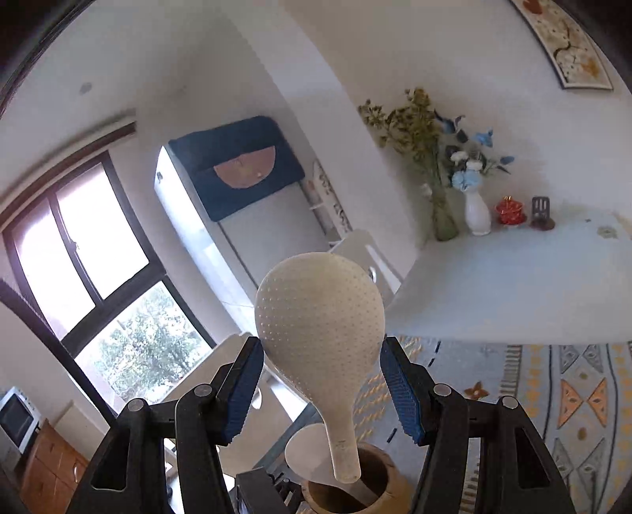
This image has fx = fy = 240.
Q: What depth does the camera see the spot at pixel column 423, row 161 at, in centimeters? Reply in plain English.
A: From the viewpoint of this photo, the spot at pixel column 423, row 161 is 67.6 cm away.
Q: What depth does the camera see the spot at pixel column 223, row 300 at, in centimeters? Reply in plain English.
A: From the viewpoint of this photo, the spot at pixel column 223, row 300 is 126.0 cm away.
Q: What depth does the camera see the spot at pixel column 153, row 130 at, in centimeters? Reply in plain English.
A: From the viewpoint of this photo, the spot at pixel column 153, row 130 is 110.0 cm away.
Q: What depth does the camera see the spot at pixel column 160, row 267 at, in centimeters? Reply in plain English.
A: From the viewpoint of this photo, the spot at pixel column 160, row 267 is 128.2 cm away.
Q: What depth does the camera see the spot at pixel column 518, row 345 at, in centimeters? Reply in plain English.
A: From the viewpoint of this photo, the spot at pixel column 518, row 345 is 30.3 cm away.
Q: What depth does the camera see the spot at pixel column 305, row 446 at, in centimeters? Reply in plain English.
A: From the viewpoint of this photo, the spot at pixel column 305, row 446 is 18.6 cm away.
